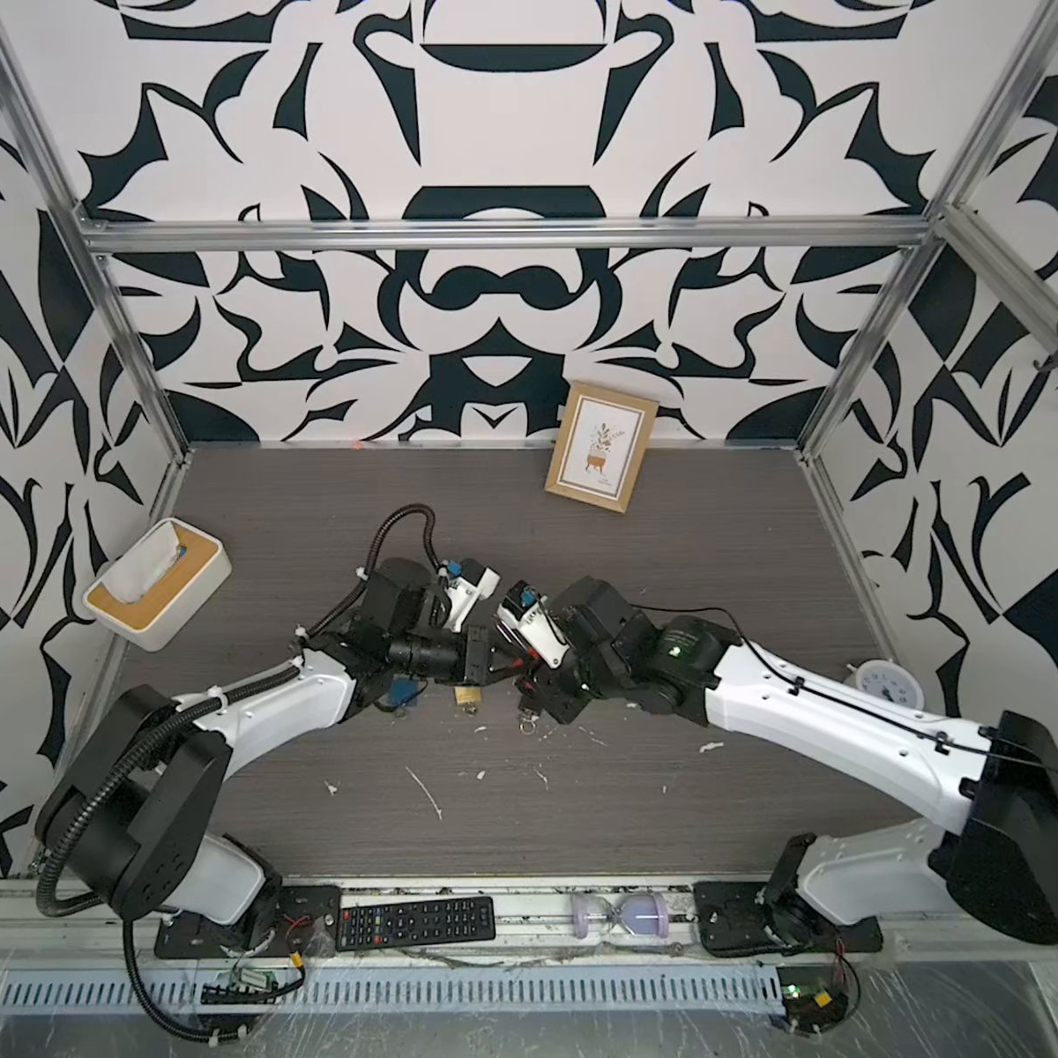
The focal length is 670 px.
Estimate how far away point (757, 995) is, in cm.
71.8
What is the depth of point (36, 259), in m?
0.889
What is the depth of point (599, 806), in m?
0.846
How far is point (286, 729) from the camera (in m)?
0.567
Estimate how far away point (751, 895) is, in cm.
77.0
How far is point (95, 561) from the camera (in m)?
1.021
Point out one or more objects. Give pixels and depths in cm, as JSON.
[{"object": "wooden picture frame", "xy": [603, 443], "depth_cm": 111.6}, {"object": "white alarm clock", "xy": [890, 678], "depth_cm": 92.4}, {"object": "purple hourglass timer", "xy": [646, 914], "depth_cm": 73.4}, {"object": "white tissue box wooden lid", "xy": [141, 598], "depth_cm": 97.3}, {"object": "small wired circuit board", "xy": [255, 987], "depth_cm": 71.2}, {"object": "black remote control", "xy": [390, 925], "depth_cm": 73.8}]
